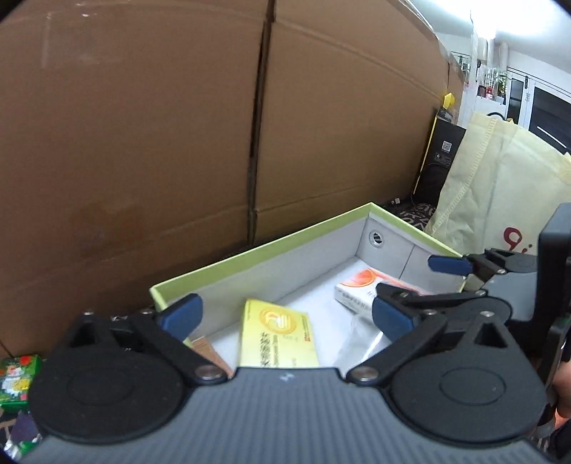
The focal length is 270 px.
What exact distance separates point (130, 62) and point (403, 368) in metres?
0.237

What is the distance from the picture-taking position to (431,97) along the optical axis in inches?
19.95

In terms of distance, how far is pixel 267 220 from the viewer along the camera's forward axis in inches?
13.47

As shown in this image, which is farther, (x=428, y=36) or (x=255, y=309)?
(x=428, y=36)

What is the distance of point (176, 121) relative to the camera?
0.643ft

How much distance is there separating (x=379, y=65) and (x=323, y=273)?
328 millimetres

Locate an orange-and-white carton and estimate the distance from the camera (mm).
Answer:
(357, 289), 299 mm

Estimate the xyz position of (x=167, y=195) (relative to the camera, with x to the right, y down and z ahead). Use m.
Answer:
(-0.107, -0.034, 0.222)

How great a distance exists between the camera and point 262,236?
1.145 feet

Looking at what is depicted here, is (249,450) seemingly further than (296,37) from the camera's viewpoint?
No

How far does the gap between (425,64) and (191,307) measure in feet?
2.030

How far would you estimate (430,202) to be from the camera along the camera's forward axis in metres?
0.626

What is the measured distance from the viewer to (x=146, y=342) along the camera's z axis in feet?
0.243

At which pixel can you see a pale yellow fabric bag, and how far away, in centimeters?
[500,186], 25.9 centimeters

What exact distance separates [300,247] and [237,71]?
18.7 centimetres

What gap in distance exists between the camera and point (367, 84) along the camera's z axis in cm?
33.7

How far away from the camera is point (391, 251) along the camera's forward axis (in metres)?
0.332

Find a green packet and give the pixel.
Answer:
(18, 378)

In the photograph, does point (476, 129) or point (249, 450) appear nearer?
point (249, 450)

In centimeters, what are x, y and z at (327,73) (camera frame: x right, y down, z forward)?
(5.2, -19.7, 28.3)

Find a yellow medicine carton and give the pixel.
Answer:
(276, 338)
